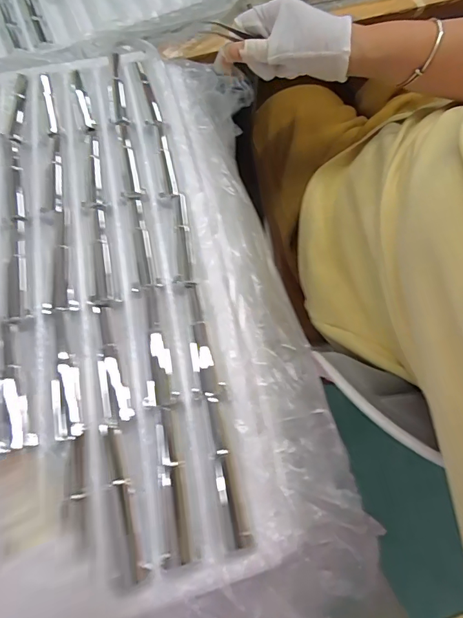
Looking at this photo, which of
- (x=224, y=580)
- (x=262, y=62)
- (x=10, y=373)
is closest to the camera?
(x=224, y=580)

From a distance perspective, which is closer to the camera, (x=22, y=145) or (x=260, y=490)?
(x=260, y=490)

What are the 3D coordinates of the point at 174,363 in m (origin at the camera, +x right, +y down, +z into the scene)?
(-0.038, 0.031, 0.315)

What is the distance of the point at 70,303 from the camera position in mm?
320

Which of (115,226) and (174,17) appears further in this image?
(174,17)

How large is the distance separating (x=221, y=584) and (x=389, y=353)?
0.199m

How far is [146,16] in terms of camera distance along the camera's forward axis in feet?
1.436

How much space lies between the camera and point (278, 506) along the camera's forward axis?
0.946 feet

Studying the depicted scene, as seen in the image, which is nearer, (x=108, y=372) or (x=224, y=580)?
(x=224, y=580)

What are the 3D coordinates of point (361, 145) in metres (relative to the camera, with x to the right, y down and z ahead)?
(0.143, -0.182, 0.442)

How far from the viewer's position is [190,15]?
1.449ft

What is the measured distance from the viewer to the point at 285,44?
0.324 m

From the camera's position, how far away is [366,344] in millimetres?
396

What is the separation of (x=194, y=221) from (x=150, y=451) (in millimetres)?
161

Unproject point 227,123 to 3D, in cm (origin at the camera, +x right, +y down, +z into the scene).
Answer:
(-0.4, -19.7, 42.3)

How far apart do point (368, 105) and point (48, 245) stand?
0.466 m

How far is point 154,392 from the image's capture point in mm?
309

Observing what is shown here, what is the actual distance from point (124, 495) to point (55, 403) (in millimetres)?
69

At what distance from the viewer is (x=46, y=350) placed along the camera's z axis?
312mm

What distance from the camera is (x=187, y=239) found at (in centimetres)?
34.1

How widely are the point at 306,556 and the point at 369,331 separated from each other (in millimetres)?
173

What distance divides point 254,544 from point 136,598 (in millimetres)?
65

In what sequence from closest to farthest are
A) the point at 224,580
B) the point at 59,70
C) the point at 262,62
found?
1. the point at 224,580
2. the point at 262,62
3. the point at 59,70
